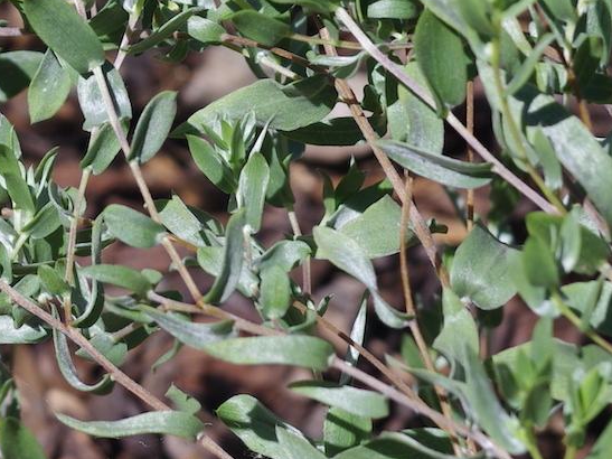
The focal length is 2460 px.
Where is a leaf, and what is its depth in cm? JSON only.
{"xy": [251, 346], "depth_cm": 42.8}
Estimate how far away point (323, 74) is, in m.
0.487
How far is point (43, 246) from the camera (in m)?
0.487
